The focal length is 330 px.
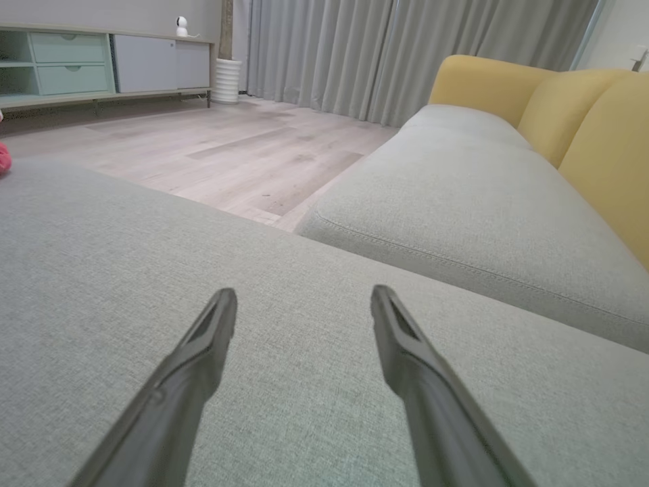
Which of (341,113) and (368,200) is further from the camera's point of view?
(341,113)

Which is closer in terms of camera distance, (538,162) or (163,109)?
(538,162)

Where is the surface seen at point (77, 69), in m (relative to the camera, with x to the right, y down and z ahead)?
(-1.364, -0.968, 1.773)

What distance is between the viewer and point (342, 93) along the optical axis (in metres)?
3.618

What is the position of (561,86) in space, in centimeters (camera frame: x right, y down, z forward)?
(110.4, -73.3, 165.3)

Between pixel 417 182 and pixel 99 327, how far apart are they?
55.7cm

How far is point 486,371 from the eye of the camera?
0.725 feet

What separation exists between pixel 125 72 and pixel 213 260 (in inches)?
92.79

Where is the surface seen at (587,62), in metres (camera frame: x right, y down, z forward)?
(1.837, -1.266, 2.477)

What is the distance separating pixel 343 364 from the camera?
19.9cm

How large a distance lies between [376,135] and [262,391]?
3.029 m

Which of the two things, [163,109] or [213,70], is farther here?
[213,70]

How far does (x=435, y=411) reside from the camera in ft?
0.212

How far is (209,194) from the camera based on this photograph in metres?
1.344

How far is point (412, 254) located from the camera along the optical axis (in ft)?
1.564

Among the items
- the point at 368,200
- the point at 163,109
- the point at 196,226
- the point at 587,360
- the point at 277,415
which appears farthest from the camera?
the point at 163,109

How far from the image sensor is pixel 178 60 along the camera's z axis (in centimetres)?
241.8

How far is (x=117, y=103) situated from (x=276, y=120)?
124.1 centimetres

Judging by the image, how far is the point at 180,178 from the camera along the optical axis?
1.448 metres

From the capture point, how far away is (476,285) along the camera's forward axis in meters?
0.456

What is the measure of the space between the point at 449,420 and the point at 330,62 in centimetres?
395.3

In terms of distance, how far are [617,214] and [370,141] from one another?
7.024 feet

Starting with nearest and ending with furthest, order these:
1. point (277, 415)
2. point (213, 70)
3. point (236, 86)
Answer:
point (277, 415), point (213, 70), point (236, 86)
